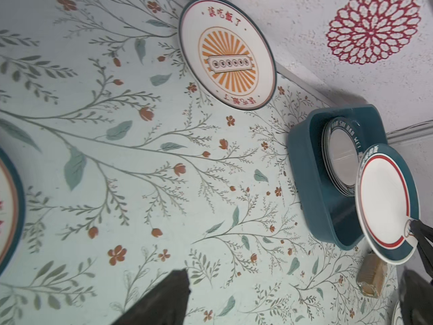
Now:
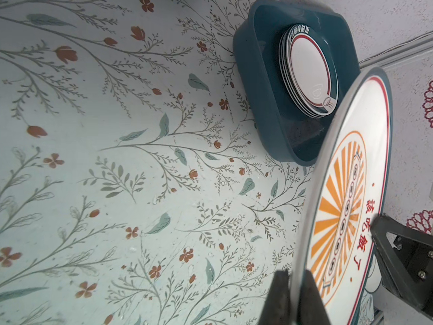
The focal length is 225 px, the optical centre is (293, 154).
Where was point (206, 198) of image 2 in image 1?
[262, 279]
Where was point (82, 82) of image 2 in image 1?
[187, 189]
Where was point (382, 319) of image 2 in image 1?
out of view
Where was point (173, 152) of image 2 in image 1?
[240, 239]
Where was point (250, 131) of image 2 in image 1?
[297, 213]
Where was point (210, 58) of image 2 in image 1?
[269, 153]
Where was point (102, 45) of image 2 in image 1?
[201, 157]
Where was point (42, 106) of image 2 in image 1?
[161, 212]
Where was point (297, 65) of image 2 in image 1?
[334, 151]
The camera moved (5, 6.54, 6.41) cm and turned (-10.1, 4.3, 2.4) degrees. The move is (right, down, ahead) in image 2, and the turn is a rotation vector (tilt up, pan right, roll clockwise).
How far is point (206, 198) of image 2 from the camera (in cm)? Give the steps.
Same point in image 1: (262, 279)
Lens distortion: small, but non-square pixels can throw off triangulation
Estimated depth ~ 30.9 cm
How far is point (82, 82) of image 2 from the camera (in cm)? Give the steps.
Same point in image 1: (187, 189)
Lens distortion: small, but non-square pixels can throw off triangulation
Estimated depth ~ 22.4 cm
